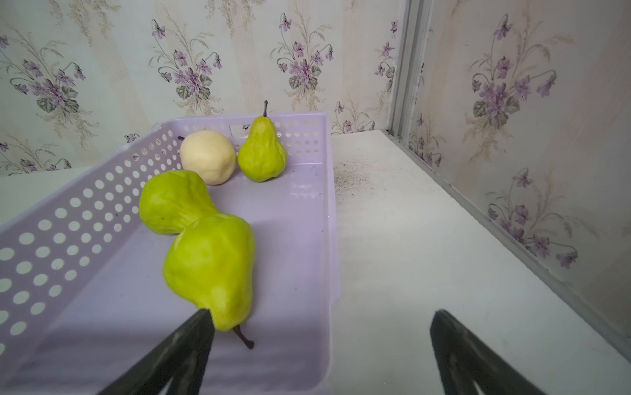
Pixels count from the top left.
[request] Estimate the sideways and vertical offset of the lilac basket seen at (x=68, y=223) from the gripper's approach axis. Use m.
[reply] 0.234m to the left, 0.025m down
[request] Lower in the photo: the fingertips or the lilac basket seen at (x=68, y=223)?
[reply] the fingertips
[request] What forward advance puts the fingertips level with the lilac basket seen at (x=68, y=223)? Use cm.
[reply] 10.9cm
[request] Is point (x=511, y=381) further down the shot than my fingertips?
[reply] yes
